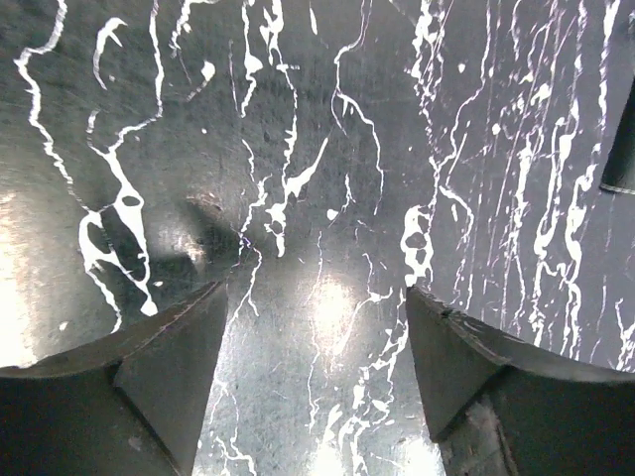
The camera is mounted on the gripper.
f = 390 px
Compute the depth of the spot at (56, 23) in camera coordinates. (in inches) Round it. Estimated at 6 inches.
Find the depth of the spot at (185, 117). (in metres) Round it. It's about 0.17 metres away.
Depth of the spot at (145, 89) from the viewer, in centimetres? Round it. Roughly 16 centimetres.
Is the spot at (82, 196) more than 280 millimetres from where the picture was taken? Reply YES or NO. NO.
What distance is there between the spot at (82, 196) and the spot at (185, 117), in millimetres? Best guess: 53 millimetres.
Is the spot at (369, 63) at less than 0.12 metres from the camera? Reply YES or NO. NO.
